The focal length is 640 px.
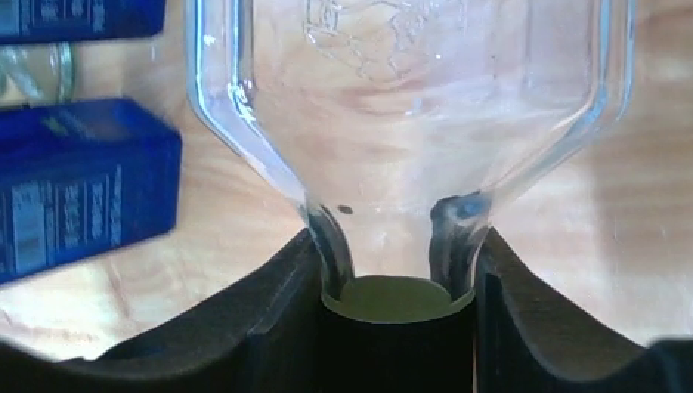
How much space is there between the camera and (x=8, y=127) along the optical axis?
0.300 meters

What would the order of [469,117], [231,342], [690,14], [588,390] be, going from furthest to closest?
[690,14] → [469,117] → [231,342] → [588,390]

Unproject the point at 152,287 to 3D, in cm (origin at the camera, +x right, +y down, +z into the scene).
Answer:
(-10.7, 5.0, 37.8)

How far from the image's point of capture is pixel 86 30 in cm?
28.5

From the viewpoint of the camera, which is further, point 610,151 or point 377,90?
point 610,151

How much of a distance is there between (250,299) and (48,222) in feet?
0.727

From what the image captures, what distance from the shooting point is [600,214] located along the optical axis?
17.7 centimetres

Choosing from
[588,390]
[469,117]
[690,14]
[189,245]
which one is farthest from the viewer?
[189,245]

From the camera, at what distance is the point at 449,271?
112 mm

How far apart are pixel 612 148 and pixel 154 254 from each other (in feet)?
0.887

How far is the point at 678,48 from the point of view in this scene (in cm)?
15.1

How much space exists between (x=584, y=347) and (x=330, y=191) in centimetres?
5.3

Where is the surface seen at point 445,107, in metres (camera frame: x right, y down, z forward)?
(0.016, -0.015, 0.102)

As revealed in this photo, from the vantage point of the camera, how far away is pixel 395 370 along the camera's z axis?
10.9cm

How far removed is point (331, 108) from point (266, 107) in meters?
0.011

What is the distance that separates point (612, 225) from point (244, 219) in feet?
0.575

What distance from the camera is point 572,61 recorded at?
9.9 cm

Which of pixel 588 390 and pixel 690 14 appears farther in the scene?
pixel 690 14

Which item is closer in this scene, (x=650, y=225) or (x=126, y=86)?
(x=650, y=225)

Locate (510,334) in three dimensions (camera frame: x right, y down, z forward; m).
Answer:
(0.021, 0.018, 0.081)

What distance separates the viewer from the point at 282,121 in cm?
11.0

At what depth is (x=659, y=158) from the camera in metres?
0.161
